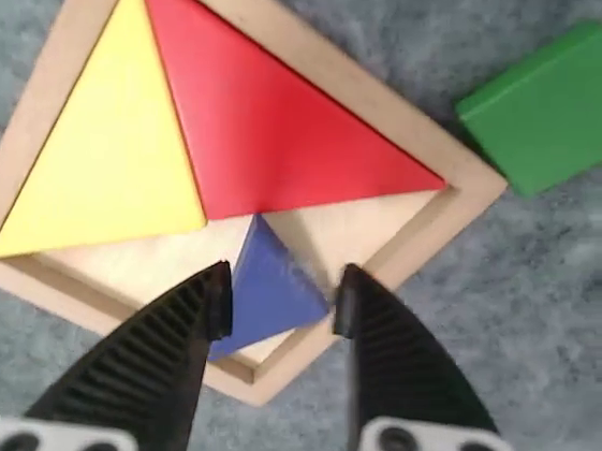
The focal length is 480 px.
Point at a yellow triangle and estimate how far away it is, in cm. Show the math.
Location: (112, 179)
Opposite edges: (60, 115), (194, 184)
Span in pixels = sqrt((194 - 60)**2 + (184 - 115)**2) = 151 px
Real span ~ 3.9 cm
Depth = focal length * real span / span in pixels = 480 * 3.9 / 151 = 12.4 cm
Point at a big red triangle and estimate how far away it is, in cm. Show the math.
Location: (274, 145)
Opposite edges: (201, 196), (293, 71)
Span in pixels = sqrt((293 - 201)**2 + (196 - 71)**2) = 155 px
Real span ~ 4.3 cm
Depth = focal length * real span / span in pixels = 480 * 4.3 / 155 = 13.3 cm
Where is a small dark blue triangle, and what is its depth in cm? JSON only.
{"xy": [276, 299], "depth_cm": 15.3}
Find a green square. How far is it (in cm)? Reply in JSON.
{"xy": [533, 118], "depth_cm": 12.6}
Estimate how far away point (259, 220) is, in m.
0.141
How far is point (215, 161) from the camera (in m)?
0.132
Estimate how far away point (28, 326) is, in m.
0.177
